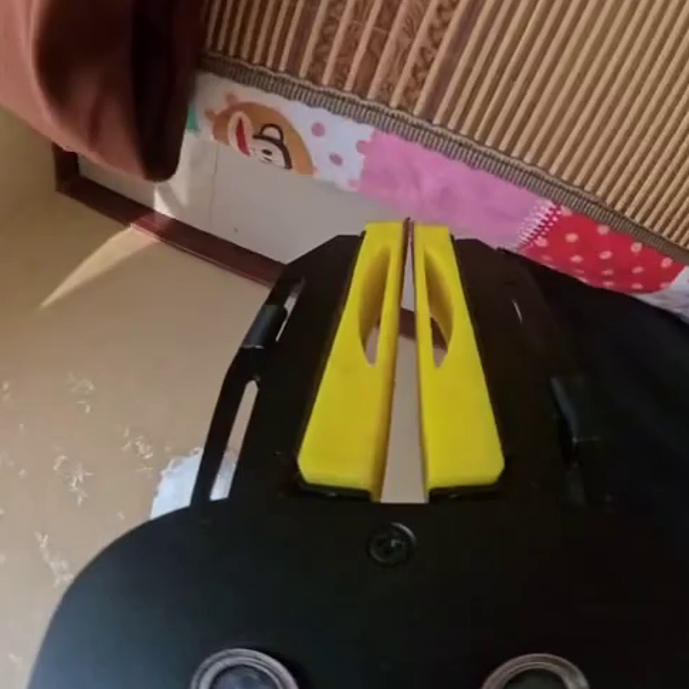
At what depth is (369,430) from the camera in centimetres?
7.4

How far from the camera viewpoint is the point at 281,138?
0.718 feet

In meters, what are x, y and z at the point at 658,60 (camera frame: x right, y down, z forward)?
(0.159, -0.135, 0.123)

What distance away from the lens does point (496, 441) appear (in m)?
0.069

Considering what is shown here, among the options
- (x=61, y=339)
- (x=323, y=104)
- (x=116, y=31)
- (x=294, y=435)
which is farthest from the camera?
(x=61, y=339)

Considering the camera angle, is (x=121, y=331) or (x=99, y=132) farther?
(x=121, y=331)

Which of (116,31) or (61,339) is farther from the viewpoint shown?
(61,339)

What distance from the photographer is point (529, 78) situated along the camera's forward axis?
0.154m

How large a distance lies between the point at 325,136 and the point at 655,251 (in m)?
0.225

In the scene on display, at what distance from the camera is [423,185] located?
0.724 feet

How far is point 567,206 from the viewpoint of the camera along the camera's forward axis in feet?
0.656

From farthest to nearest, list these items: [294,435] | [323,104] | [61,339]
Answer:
[61,339]
[323,104]
[294,435]

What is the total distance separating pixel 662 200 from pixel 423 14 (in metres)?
0.178

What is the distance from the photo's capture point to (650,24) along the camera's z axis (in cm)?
11.1

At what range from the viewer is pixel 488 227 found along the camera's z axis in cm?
23.5

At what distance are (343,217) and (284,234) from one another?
0.192m

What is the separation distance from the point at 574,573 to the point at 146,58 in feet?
0.824

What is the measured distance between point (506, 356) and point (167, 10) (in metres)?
0.224

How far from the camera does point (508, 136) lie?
0.181 meters

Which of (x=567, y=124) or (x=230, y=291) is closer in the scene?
(x=567, y=124)

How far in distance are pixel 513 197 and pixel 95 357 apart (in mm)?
903

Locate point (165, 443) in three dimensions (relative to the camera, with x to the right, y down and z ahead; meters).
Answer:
(-0.359, 0.210, 0.778)

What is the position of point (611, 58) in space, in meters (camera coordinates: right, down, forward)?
(0.133, -0.136, 0.132)
